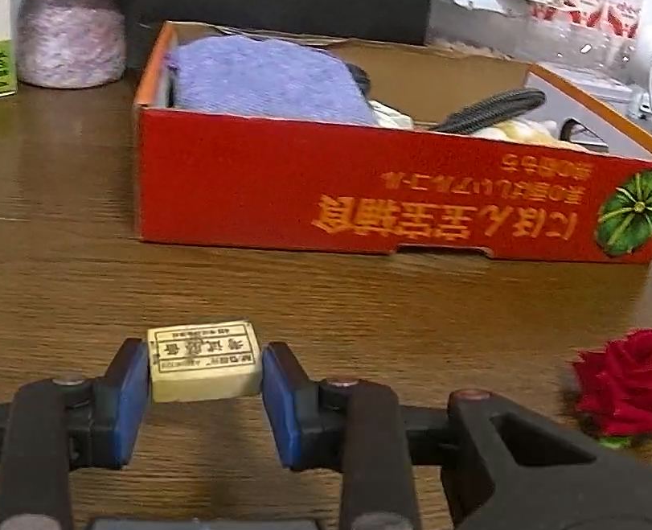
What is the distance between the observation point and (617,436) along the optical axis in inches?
8.53

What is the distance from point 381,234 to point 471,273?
55 millimetres

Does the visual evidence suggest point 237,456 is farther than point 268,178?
No

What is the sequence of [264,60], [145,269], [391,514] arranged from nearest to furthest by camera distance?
[391,514], [145,269], [264,60]

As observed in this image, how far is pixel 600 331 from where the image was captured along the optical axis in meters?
0.288

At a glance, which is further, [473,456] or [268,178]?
[268,178]

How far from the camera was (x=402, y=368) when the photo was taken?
244mm

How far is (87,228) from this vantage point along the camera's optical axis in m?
0.293

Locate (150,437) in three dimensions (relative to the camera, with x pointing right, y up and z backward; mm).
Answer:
(-57, -59, -191)

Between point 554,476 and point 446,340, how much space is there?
19.1 cm

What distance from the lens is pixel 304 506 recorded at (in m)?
0.180

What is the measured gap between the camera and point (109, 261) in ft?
0.894

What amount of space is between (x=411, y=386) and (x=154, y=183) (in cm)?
14.7

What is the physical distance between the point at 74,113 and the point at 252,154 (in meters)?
0.239

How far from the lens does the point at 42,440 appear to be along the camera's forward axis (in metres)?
0.077

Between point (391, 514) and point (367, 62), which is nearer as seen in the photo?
point (391, 514)

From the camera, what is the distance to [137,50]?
48.7 cm

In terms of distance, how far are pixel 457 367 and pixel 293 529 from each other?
0.642 ft

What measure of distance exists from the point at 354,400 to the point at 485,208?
0.223m

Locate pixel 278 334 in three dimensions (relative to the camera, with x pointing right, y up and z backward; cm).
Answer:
(-1.9, -2.9, -24.9)

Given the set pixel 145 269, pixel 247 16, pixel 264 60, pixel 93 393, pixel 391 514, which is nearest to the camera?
pixel 391 514

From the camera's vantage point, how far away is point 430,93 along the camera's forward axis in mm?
503

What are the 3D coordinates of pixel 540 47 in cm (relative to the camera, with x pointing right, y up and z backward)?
(24.2, 22.6, -59.4)
